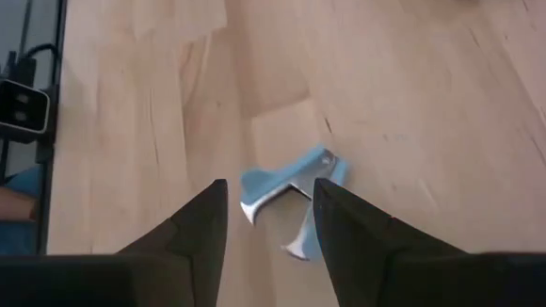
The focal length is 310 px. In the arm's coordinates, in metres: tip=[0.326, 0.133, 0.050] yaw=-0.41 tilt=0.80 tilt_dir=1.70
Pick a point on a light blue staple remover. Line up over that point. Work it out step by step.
Light blue staple remover: at (266, 185)
Spot straight below the gripper: (319, 205)
Gap right in the picture: about -0.021 m
Gap up in the picture: about 0.010 m
Picture right, in the arm's axes = (cos(yaw), sin(yaw)) = (cos(-0.41), sin(-0.41)) = (0.917, -0.399)
Picture up, in the arm's axes = (-sin(yaw), cos(yaw)) = (0.399, 0.917)
Move = gap right * picture right + gap up * picture up = -0.021 * (0.917, -0.399) + 0.010 * (0.399, 0.917) = (-0.015, 0.018) m
Goal = tip + move = (0.326, 0.133) + (-0.015, 0.018) = (0.311, 0.151) m
Distance to move = sqrt((-0.015)^2 + 0.018^2) = 0.023 m
Lined up already (within 0.02 m)? 0.023 >= 0.02, so no
